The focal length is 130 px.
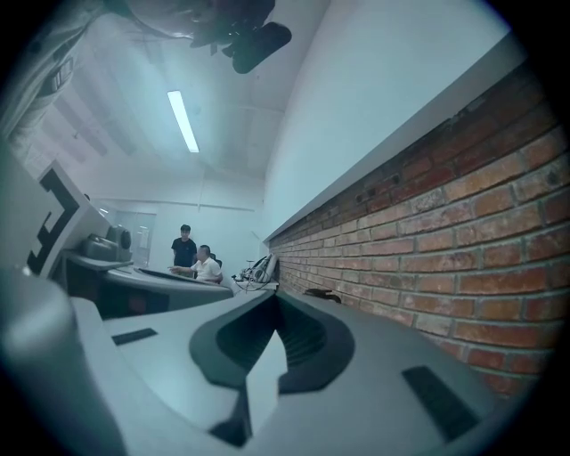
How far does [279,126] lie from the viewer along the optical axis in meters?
1.805

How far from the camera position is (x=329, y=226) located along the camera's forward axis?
789 mm

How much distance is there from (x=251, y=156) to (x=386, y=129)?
2.711 m

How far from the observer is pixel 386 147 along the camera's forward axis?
0.311 m

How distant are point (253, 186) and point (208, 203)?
3.435ft

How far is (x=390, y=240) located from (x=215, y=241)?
2.757 meters

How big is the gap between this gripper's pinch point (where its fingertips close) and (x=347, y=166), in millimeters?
505

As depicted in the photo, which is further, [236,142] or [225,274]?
[225,274]

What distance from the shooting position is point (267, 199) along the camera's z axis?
2366mm

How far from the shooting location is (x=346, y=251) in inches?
24.36

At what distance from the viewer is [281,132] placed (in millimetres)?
1639

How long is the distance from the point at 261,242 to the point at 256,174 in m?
1.626

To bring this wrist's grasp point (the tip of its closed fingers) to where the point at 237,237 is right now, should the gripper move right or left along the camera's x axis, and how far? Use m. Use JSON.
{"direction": "left", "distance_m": 0.899}

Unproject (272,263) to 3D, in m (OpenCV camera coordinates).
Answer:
(-0.116, 0.476, 1.736)

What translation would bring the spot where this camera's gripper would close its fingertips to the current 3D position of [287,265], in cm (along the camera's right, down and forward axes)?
(6.8, 38.8, 138.6)

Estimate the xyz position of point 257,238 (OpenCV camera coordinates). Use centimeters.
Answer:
(-49.8, 23.3, 276.6)

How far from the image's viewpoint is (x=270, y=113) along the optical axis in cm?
159.1

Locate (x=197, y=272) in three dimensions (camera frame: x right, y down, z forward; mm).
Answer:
(-1295, 705, 1813)

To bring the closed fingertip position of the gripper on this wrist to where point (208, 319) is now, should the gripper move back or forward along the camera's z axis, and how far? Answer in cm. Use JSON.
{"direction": "back", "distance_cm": 5.2}

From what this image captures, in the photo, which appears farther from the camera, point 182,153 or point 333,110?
point 182,153

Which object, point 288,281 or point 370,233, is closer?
point 370,233

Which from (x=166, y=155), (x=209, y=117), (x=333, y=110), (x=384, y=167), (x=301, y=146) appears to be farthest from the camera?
(x=166, y=155)

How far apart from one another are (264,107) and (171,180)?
2.551 meters

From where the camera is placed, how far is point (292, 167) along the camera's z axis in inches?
43.45

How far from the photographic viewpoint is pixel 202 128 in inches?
69.97

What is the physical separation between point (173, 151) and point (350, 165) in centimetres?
362.1

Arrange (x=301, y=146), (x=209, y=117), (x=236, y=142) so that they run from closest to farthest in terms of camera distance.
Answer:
(x=301, y=146) → (x=209, y=117) → (x=236, y=142)
